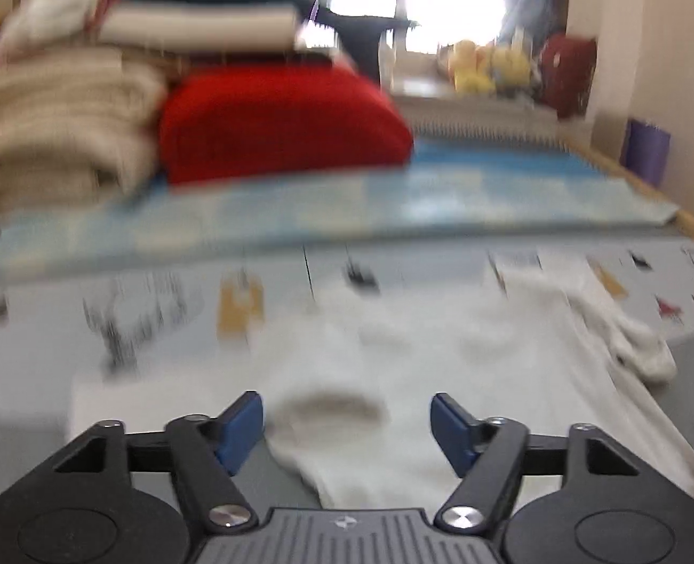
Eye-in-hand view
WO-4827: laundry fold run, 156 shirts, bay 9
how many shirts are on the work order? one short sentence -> The work order lists 156 shirts.
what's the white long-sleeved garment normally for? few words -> Wearing on the upper body
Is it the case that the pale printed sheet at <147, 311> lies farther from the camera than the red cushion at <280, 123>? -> no
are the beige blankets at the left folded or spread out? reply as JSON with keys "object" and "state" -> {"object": "beige blankets", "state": "folded"}
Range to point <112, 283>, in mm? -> 539 millimetres
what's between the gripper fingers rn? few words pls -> Nothing, it's empty
